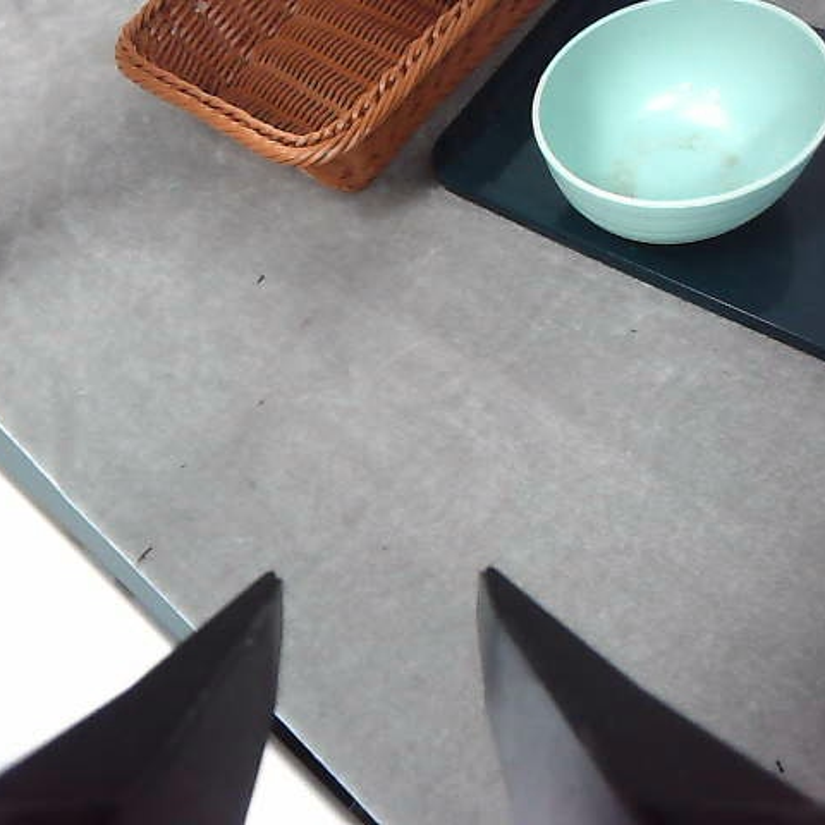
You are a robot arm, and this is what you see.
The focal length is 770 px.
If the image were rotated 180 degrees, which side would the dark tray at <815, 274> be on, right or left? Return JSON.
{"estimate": "left"}
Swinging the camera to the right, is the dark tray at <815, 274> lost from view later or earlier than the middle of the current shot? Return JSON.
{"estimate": "later"}
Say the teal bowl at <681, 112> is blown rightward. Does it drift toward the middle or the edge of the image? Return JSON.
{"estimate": "the edge"}
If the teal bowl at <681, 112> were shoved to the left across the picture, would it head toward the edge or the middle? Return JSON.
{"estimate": "the middle"}
